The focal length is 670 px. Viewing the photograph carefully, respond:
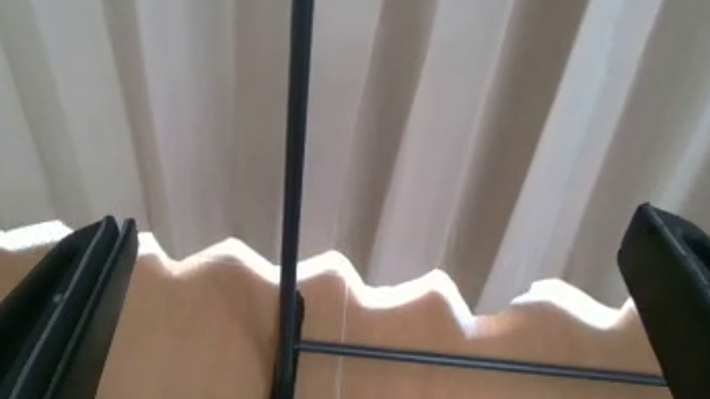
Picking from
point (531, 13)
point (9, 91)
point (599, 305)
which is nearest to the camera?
point (531, 13)

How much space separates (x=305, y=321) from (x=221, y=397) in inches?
8.46

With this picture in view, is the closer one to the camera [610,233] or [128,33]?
[128,33]

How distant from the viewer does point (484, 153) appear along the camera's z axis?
1.075 m

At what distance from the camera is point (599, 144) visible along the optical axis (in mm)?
1089

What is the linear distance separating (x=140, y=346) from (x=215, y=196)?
11.61 inches

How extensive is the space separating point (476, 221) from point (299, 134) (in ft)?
1.550

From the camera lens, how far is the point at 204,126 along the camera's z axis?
1.116 meters

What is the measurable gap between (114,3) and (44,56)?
0.513ft

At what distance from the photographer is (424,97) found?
99.9 cm

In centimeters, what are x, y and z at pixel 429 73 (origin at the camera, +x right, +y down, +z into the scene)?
(10.3, -17.8, 97.6)

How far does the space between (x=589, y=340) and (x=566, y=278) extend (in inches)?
4.81

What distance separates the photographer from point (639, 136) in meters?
1.068

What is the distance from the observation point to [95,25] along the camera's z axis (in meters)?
0.998

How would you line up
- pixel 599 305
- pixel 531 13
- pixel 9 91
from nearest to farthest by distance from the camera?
pixel 531 13
pixel 9 91
pixel 599 305

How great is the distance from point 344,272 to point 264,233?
17.2cm

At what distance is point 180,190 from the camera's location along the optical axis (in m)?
1.179

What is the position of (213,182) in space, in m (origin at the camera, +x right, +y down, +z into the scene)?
(-0.252, -0.030, 1.186)

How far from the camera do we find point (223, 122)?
43.93 inches

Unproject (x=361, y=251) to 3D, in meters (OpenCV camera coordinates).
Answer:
(0.010, 0.096, 1.221)

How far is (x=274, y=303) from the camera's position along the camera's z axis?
1224 millimetres

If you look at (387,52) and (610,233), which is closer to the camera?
(387,52)

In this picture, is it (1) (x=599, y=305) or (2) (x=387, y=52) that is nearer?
(2) (x=387, y=52)
